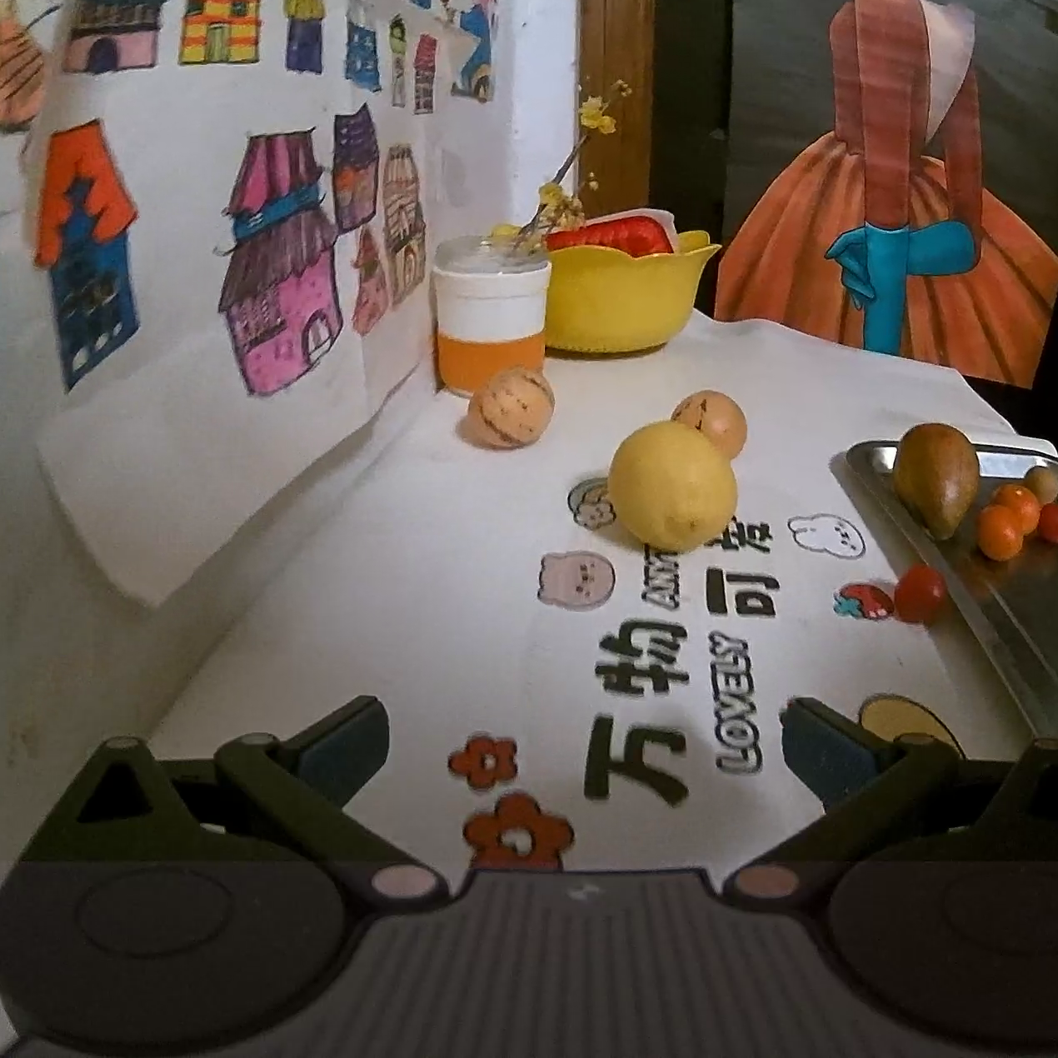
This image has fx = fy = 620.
**Question:** If a robot mixed up left and right and fetched what it thought was the right one of the tan round fruit at (711,412) and the small red fruit at (920,593) in this image, which would it bring, the small red fruit at (920,593) or the tan round fruit at (711,412)?
**Answer:** The tan round fruit.

**Question:** With the camera looking straight north, which compass direction, west or east, leads from the small red fruit at (920,593) toward the tan round fruit at (711,412)?
**Answer:** West.

**Question:** If a slot were just wide enough for the yellow fruit at (670,484) to pass through, could the small red fruit at (920,593) pass through it too?
**Answer:** Yes.

**Question:** Someone mistakenly called the bigger of these two the smaller one. Which did they call smaller, the small red fruit at (920,593) or the yellow fruit at (670,484)?
**Answer:** The yellow fruit.

